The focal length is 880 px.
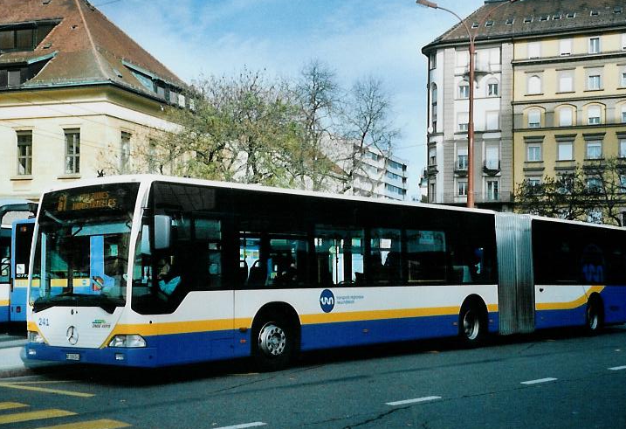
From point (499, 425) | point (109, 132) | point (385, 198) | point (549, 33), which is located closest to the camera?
point (499, 425)

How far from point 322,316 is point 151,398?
4.31 m

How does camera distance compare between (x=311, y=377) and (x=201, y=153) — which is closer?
(x=311, y=377)

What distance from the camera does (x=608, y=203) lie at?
191 ft

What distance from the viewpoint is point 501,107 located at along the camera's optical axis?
7445 cm

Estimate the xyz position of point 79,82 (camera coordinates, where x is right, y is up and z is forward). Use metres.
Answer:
(-11.92, 6.74, 45.08)

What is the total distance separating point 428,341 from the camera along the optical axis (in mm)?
20144

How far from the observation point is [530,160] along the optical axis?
73453 mm

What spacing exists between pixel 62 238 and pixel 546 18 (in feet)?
223

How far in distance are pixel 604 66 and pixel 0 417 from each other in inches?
2705

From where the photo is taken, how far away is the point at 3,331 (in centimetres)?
2306

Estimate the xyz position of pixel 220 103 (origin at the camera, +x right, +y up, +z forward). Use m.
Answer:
(-3.81, 4.56, 36.23)

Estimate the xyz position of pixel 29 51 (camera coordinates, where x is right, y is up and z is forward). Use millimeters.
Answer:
(-15547, 8944, 48338)

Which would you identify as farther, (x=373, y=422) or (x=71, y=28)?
(x=71, y=28)

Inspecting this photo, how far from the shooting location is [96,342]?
11.8 meters

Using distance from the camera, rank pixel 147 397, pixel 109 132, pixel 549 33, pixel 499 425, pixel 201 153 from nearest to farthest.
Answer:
1. pixel 499 425
2. pixel 147 397
3. pixel 201 153
4. pixel 109 132
5. pixel 549 33

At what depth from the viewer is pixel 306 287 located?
14.2 metres

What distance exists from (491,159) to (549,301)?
55145 millimetres

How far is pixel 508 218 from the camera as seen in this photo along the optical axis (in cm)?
1970

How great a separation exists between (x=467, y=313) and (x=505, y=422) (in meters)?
9.27

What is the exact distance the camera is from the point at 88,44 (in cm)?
4782

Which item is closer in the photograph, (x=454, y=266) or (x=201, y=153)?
(x=454, y=266)

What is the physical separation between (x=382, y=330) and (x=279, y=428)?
24.2 feet
